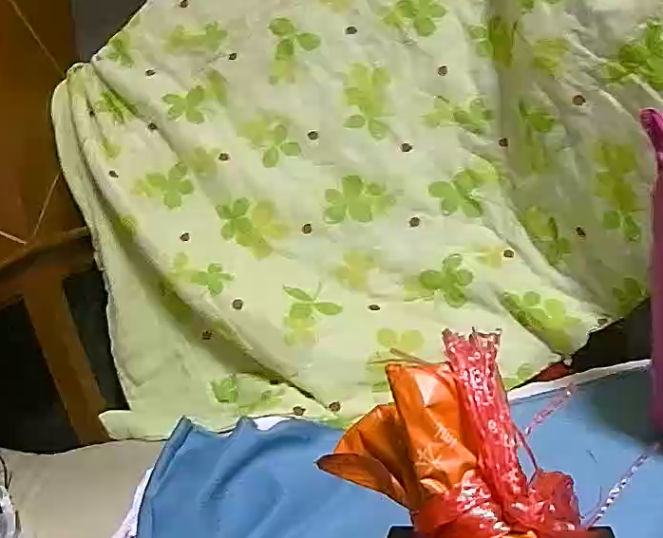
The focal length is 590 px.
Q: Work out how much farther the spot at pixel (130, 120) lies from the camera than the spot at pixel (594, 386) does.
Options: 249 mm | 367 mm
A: 367 mm
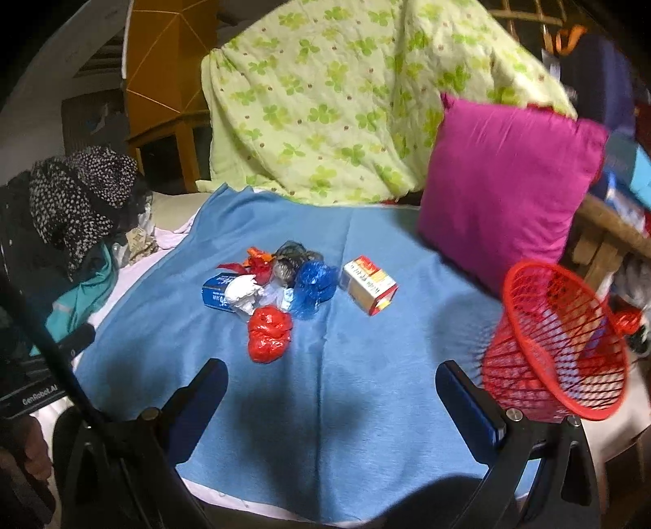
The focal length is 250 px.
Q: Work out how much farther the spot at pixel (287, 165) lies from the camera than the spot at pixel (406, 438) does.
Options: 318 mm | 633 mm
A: 633 mm
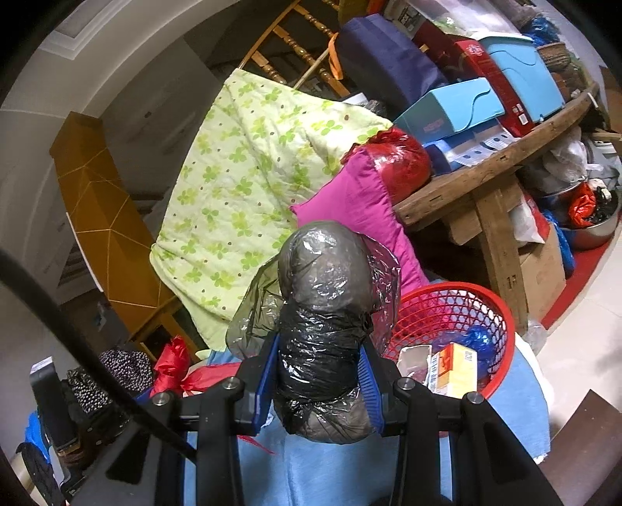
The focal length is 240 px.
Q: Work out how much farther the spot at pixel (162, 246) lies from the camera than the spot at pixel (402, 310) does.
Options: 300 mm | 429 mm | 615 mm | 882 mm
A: 882 mm
